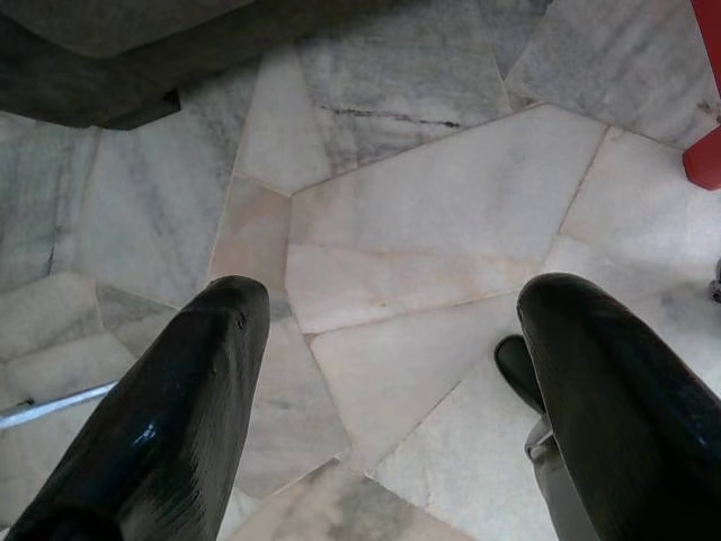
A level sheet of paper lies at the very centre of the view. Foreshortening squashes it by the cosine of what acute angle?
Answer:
about 15 degrees
